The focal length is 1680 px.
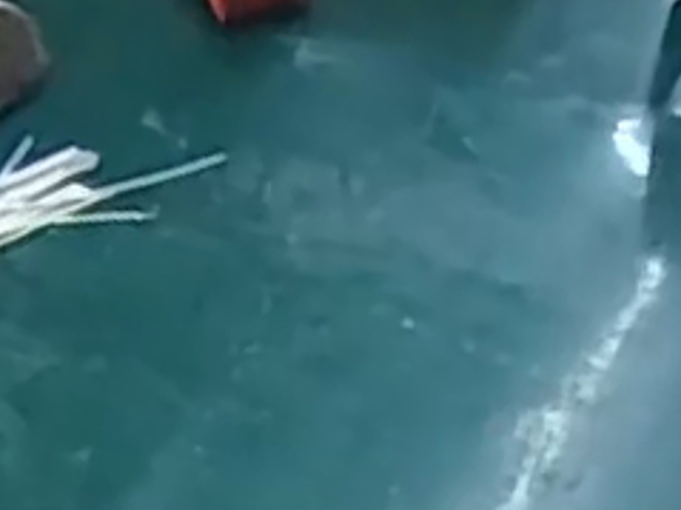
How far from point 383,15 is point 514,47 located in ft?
0.159

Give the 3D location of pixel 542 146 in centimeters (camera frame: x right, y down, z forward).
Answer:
(6.2, -3.3, 52.4)

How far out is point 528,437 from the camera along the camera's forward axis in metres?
0.430

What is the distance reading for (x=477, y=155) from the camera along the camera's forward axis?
0.523 metres

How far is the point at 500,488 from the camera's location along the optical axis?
0.418 metres

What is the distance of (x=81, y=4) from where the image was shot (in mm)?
590

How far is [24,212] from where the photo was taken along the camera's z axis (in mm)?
507

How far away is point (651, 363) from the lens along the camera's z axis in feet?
1.480

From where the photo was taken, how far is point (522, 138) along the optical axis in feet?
1.729

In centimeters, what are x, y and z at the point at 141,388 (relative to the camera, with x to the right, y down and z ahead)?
(-5.3, 3.6, 44.5)

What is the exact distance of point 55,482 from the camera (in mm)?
422

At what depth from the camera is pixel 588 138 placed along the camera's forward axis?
0.527m

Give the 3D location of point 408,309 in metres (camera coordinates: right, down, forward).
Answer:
(0.019, 0.015, 0.472)

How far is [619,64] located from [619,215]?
0.257ft
